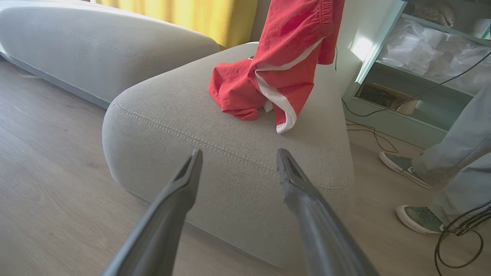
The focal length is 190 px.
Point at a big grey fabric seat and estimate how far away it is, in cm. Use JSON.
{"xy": [166, 120], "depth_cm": 36.7}
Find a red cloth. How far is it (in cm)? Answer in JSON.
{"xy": [273, 77], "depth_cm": 32.2}
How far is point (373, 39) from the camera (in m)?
1.210
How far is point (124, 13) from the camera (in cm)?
92.1
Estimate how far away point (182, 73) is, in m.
0.499
